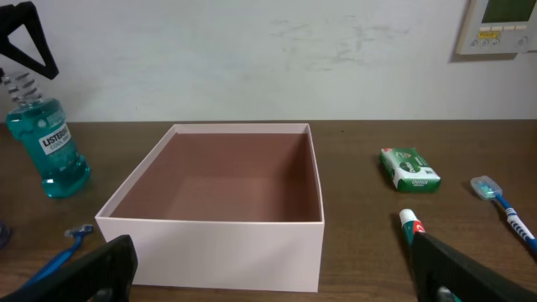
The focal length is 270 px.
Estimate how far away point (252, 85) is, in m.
0.603
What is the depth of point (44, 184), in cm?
39.4
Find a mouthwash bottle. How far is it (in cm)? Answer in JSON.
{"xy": [36, 121], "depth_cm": 35.6}
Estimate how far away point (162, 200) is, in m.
0.353
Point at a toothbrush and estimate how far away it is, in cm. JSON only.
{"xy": [485, 187], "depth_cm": 37.0}
